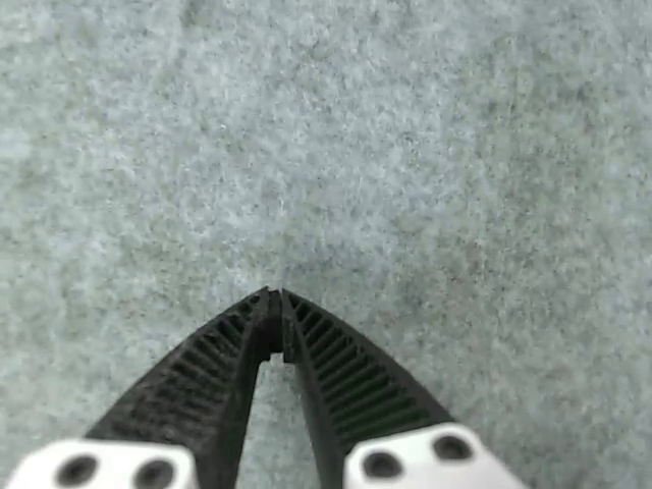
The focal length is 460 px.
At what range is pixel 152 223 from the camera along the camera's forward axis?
14.1 centimetres

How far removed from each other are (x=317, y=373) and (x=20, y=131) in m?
0.12

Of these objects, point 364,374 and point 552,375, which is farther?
point 552,375

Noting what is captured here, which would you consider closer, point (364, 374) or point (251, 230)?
point (364, 374)

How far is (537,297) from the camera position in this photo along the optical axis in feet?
0.47

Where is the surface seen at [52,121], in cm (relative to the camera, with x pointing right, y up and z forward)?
(-8.2, 3.6, 14.3)

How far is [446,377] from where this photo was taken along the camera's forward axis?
5.53 inches

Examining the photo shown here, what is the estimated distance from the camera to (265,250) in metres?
0.14

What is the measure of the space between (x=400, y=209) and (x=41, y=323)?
0.371ft

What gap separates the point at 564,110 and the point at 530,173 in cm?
2.4

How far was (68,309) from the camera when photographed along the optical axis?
0.14 m

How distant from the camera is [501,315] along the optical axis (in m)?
0.14

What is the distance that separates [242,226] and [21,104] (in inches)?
3.07

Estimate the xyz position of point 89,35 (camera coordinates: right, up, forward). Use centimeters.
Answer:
(-7.2, 6.4, 14.5)

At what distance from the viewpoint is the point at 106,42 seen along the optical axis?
0.14 meters

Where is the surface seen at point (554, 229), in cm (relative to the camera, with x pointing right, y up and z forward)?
(7.3, 0.3, 14.5)

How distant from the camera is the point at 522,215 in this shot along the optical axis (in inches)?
5.71

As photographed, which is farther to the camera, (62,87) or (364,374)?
(62,87)

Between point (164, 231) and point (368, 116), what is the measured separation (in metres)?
0.07

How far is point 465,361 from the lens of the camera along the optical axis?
0.14 m
